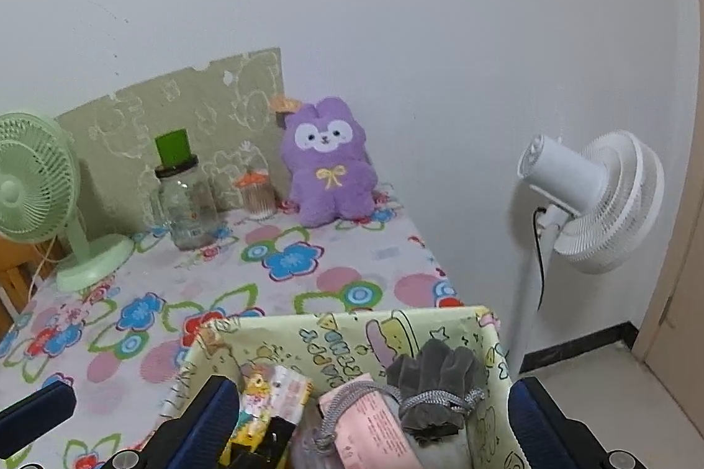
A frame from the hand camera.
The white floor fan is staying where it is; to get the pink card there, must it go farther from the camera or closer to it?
farther

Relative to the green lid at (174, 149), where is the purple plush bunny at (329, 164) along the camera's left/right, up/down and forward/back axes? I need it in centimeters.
right 22.8 cm, then down 1.9 cm, then forward 6.8 cm

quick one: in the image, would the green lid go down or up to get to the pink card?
down

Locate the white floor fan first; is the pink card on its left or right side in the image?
left

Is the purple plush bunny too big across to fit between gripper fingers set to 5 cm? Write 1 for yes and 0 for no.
1

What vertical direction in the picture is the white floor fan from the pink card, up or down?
up

